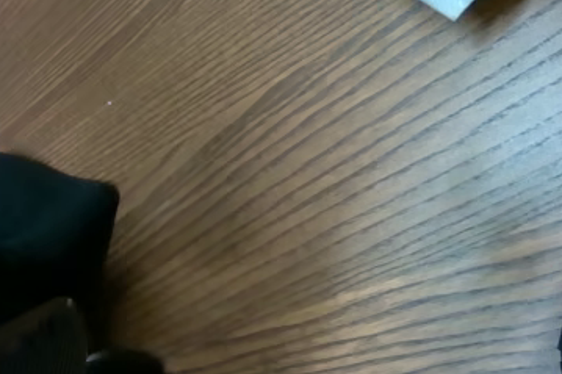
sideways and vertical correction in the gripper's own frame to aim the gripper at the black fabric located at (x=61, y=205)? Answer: 7.2in left; 4.6in down
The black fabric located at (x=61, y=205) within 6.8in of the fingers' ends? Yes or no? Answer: No
